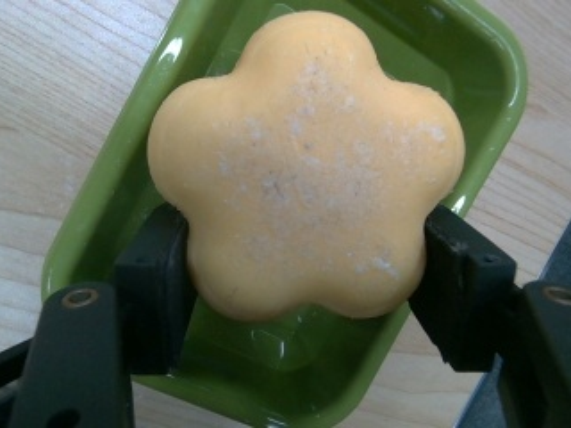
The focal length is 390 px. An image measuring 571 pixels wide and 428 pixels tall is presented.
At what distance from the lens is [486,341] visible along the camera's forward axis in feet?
0.237

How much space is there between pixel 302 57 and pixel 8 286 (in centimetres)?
11.9

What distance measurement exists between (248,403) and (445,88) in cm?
11.5

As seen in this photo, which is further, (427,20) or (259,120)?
(427,20)

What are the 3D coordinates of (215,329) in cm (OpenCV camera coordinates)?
(-2.4, 3.9, 12.9)

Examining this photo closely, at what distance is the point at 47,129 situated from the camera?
0.118m

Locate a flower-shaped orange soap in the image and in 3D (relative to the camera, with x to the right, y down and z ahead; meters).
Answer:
(304,164), at (0.003, -0.009, 0.069)

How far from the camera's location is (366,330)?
11.7cm

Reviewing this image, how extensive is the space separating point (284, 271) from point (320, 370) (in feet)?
0.211

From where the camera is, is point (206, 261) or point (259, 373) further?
point (259, 373)

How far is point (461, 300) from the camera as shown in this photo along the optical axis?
0.072 m

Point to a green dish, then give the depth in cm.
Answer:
(488,81), 11.1 cm

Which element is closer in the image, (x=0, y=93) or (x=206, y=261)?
(x=206, y=261)

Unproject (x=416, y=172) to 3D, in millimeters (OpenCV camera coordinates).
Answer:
(24, -8, 72)

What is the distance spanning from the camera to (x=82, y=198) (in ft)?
0.287

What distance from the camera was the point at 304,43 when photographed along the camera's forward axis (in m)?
0.066

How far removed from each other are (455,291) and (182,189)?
5.4 cm

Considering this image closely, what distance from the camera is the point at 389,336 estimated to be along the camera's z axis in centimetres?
11.1

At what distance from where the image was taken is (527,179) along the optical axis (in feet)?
0.506
